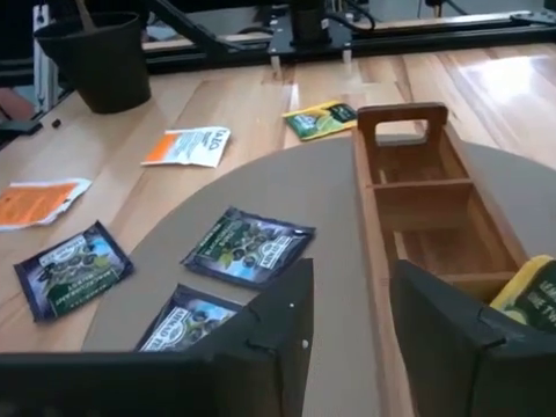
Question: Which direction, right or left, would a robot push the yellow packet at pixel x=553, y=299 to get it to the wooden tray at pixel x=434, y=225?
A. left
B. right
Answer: A

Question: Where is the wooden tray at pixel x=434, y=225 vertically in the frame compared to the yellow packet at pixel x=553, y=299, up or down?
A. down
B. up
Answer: B

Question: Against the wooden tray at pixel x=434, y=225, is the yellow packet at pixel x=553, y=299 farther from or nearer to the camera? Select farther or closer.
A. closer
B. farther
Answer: A

